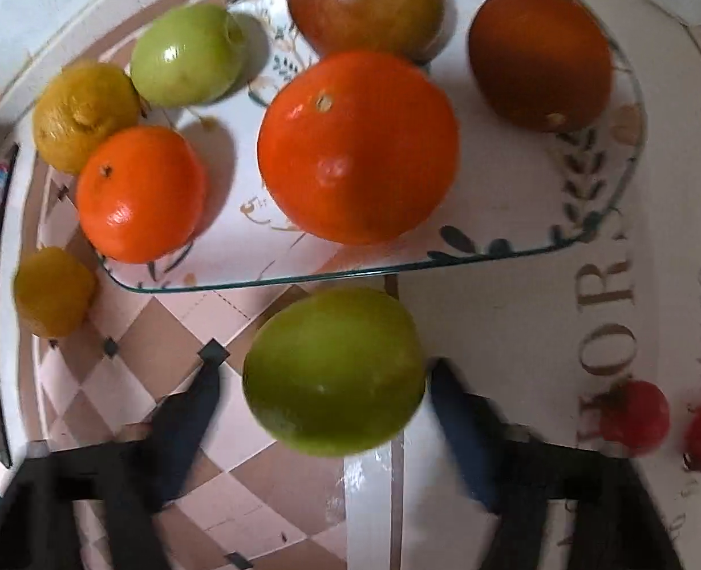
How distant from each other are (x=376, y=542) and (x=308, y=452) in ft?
0.250

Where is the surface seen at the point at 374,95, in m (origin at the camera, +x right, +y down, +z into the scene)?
(0.007, -0.049, 0.082)

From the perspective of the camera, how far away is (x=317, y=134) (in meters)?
0.086

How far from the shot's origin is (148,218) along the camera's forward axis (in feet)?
0.380

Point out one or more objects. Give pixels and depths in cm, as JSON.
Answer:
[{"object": "green fruit", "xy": [335, 371], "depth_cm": 8.8}]

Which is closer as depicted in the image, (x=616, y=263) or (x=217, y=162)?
(x=616, y=263)

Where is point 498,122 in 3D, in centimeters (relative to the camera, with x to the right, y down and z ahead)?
(6.0, -6.4, 12.1)

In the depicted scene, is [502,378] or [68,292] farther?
[68,292]

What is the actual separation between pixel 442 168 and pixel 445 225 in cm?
2.7

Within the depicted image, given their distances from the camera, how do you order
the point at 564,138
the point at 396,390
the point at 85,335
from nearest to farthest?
1. the point at 396,390
2. the point at 564,138
3. the point at 85,335

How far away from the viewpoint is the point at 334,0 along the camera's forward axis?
0.294 feet

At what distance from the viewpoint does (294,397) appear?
0.090m

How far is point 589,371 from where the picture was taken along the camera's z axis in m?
0.112

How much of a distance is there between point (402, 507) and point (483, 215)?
0.119 metres

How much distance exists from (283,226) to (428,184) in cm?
6.7

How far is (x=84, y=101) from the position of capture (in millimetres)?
108

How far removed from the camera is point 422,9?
3.70 inches

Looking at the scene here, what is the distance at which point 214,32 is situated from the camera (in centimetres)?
11.6
